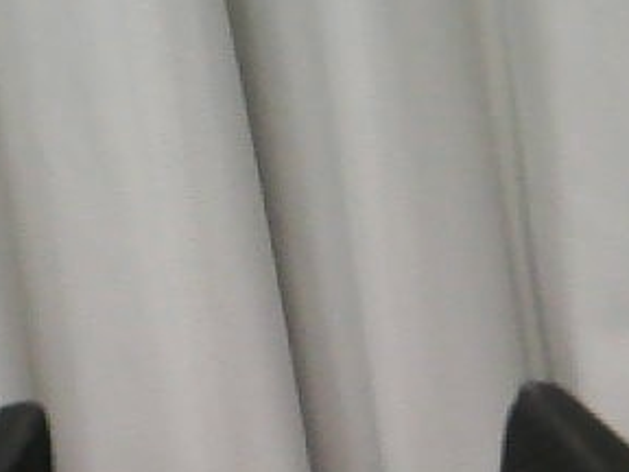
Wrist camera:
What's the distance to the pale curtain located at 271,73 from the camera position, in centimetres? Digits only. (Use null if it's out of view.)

62.7

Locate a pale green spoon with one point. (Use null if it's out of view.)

null

